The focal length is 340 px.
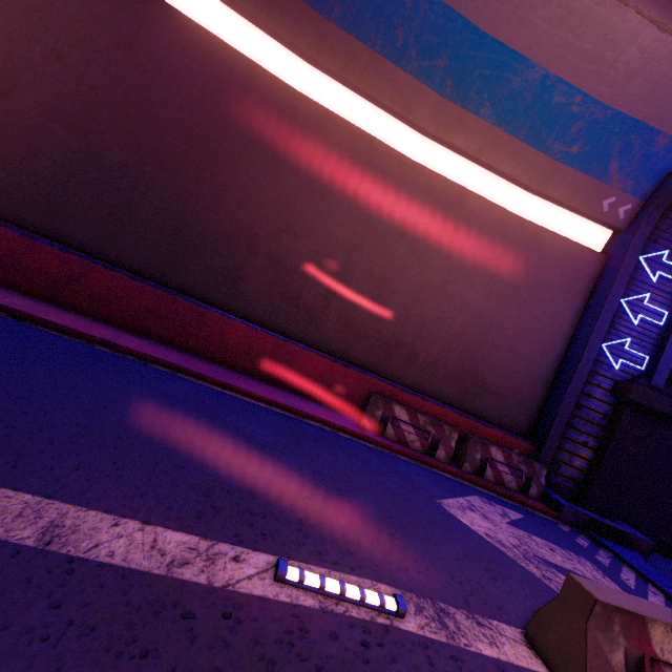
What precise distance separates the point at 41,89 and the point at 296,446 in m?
9.62

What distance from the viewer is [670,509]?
961 centimetres

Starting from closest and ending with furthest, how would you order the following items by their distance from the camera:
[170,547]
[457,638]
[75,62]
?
[170,547]
[457,638]
[75,62]

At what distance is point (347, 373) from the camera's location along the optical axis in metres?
9.51

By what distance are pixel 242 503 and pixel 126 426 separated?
1.76m

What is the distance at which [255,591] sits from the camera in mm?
2529

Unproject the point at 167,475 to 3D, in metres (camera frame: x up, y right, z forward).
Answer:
(-1.44, -1.74, 3.47)

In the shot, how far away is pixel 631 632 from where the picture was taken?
2.99m

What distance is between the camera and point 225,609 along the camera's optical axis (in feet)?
7.49

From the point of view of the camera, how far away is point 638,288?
10055mm

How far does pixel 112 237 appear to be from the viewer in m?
8.34

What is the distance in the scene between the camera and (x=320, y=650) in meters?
2.29

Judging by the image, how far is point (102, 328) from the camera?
7.38m

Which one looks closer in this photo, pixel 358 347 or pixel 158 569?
pixel 158 569

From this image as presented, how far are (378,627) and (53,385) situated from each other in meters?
4.57

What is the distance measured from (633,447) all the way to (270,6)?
15.3m

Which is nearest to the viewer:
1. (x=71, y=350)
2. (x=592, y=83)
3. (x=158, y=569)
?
(x=158, y=569)

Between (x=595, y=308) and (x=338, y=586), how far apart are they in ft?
36.2

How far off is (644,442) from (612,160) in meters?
8.14

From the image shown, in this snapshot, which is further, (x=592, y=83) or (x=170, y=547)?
(x=592, y=83)

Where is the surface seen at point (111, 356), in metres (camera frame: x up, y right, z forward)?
(-0.38, -4.19, 6.28)

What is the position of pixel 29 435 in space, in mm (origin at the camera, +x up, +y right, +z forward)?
(-937, -2891, 3174)

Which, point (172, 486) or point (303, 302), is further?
point (303, 302)
